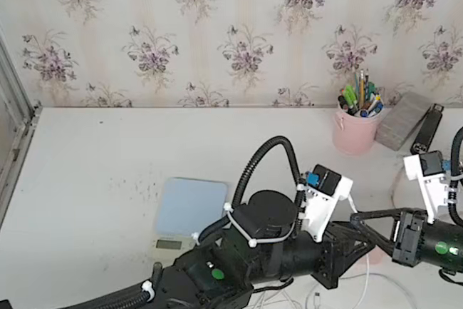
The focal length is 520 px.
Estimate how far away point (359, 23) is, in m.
1.105
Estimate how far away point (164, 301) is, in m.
0.531
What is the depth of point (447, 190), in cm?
66.1
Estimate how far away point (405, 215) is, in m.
0.657
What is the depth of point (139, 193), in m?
1.068
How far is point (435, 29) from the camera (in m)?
1.121
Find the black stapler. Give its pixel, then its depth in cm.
(431, 120), 118.8 cm
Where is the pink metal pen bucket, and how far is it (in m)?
(354, 135), 1.110 m
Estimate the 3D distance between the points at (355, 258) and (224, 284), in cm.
20.0
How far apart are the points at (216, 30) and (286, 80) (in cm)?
20.3
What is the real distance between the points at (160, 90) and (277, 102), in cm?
27.7
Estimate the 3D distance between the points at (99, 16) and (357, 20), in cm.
53.9
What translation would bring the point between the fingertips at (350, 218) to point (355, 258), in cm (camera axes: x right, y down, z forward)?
0.4, 5.2, -2.0
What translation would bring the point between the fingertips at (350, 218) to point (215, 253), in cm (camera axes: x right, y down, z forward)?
-17.8, 3.4, -8.4
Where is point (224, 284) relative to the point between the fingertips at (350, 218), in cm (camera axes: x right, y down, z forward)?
-16.4, 6.0, -12.8
